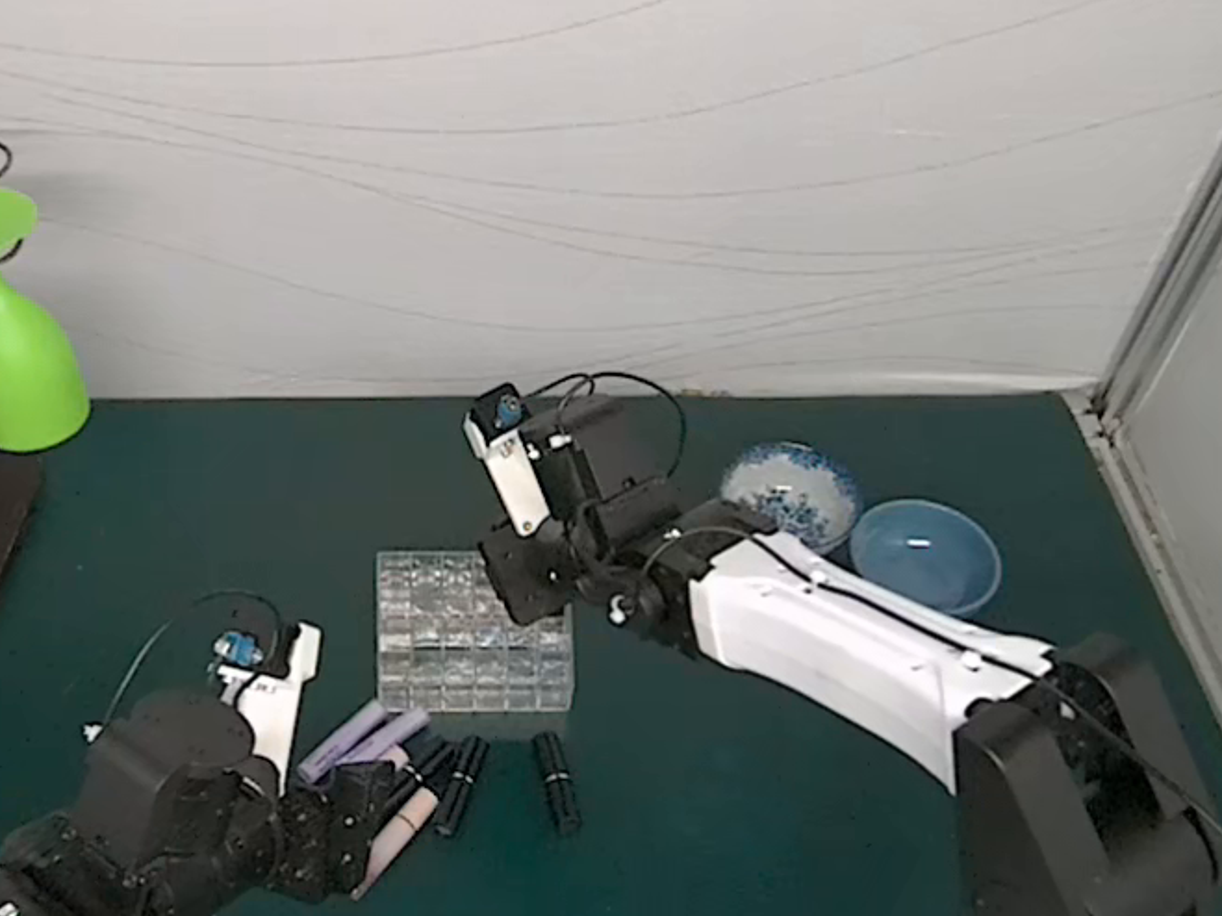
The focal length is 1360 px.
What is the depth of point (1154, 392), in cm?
124.2
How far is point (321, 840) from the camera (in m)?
0.69
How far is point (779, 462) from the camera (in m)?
1.14
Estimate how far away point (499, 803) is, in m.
0.97
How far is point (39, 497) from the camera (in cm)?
115.7
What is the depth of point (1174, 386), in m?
1.22
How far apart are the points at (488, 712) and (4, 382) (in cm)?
42.8
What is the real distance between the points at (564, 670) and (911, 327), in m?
0.48
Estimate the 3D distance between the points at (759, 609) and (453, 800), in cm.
36.4
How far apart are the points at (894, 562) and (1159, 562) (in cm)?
26.8
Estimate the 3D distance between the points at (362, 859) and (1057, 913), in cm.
33.3
